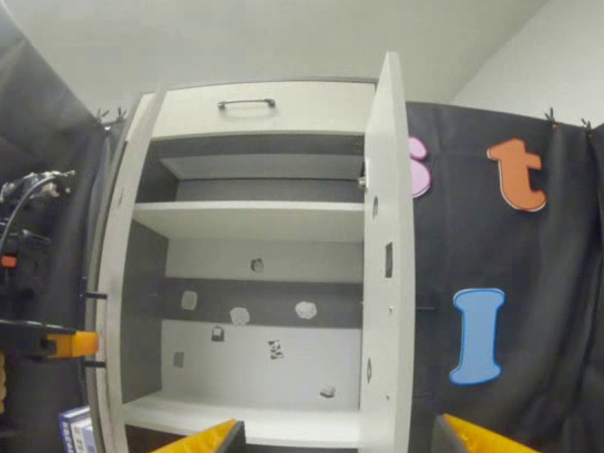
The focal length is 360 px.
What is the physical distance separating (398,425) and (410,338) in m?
0.096

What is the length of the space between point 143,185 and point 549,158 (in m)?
1.212

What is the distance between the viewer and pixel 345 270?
0.878 meters

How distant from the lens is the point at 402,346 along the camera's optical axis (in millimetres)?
295

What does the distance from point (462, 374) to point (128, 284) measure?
920mm

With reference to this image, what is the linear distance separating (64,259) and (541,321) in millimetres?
1421

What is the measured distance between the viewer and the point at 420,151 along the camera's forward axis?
1.062m

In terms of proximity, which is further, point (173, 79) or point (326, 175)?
point (173, 79)

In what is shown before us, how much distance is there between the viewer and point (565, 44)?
1.218 metres

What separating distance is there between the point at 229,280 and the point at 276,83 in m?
0.553

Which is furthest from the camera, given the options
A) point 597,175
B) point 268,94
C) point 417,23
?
point 417,23

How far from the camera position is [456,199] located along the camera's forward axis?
992mm

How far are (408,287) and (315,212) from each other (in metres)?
0.345

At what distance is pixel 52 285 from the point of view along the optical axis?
82.0 cm

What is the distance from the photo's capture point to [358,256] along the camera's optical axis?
2.898 ft

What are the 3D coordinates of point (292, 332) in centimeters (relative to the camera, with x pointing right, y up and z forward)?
(-2.8, -29.6, 84.1)

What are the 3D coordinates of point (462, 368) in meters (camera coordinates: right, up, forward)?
(0.453, -0.446, 0.855)

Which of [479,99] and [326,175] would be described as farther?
[479,99]

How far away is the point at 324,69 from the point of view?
2.425m

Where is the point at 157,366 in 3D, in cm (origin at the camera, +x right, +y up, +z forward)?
(-39.6, -40.3, 82.6)

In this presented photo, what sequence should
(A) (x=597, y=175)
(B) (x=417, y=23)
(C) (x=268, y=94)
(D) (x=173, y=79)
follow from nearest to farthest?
(C) (x=268, y=94), (A) (x=597, y=175), (B) (x=417, y=23), (D) (x=173, y=79)

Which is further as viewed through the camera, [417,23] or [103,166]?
[417,23]

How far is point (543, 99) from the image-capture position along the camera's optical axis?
4.661 ft
